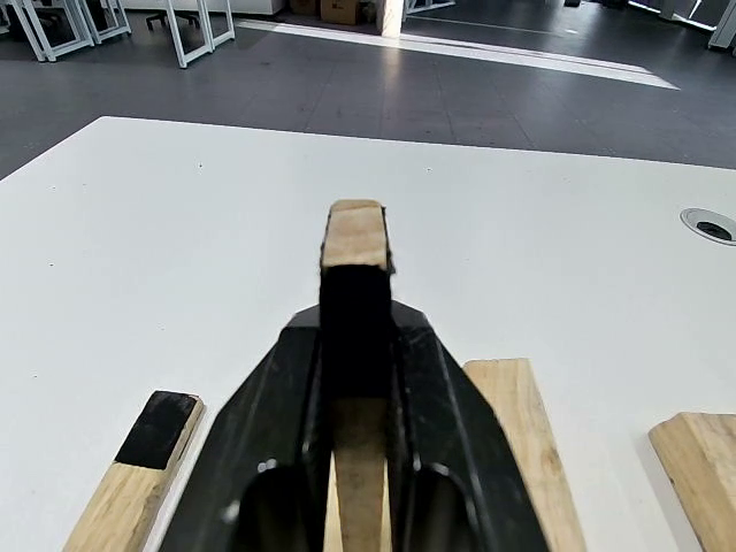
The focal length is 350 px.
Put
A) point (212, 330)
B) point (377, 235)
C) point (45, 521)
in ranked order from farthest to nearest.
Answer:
1. point (212, 330)
2. point (45, 521)
3. point (377, 235)

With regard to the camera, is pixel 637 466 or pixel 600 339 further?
pixel 600 339

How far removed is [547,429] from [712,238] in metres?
0.317

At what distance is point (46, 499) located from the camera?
16.3 centimetres

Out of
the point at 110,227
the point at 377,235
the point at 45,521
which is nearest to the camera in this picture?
the point at 377,235

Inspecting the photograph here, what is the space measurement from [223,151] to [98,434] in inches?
12.98

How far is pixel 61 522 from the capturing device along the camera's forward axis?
6.17 inches

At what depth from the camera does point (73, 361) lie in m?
0.214

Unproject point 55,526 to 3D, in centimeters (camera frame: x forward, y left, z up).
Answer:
(15.6, 14.3, -10.6)

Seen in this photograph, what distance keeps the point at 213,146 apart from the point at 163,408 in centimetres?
34.2

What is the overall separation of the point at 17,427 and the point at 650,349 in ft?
1.270

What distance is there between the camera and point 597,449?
18.8 centimetres

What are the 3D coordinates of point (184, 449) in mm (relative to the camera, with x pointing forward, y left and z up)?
(178, 94, -79)

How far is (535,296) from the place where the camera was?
269mm

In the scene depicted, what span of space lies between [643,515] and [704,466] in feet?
0.120

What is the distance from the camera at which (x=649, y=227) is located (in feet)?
1.120

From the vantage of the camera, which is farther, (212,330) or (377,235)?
(212,330)

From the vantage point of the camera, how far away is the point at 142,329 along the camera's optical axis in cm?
23.3

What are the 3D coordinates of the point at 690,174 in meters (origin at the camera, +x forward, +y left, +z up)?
(0.425, -0.395, 0.148)

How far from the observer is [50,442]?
181 millimetres

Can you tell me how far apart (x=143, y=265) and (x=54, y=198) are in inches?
5.96

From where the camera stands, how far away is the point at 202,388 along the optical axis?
206 mm

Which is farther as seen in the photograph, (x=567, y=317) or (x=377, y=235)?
(x=567, y=317)
